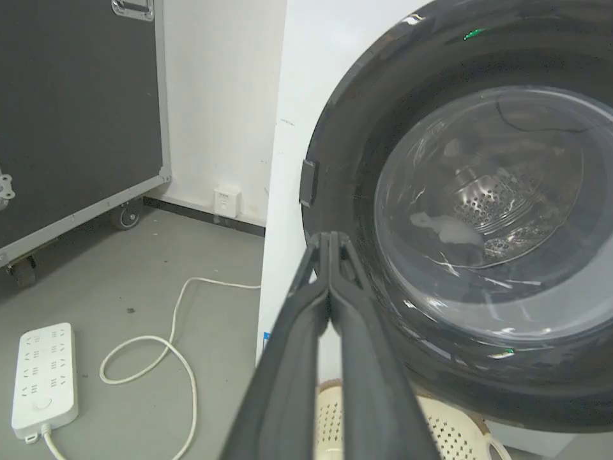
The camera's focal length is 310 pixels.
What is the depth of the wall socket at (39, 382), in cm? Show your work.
True span ~ 10.6 cm
Opposite edges: (15, 384), (75, 380)
Span in pixels = sqrt((75 - 15)**2 + (384 - 380)**2) = 60 px
Depth = focal length * true span / span in pixels = 310 * 10.6 / 60 = 54.8 cm
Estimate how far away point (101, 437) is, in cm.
52.3
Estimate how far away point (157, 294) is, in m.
0.849
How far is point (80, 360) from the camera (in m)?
0.645
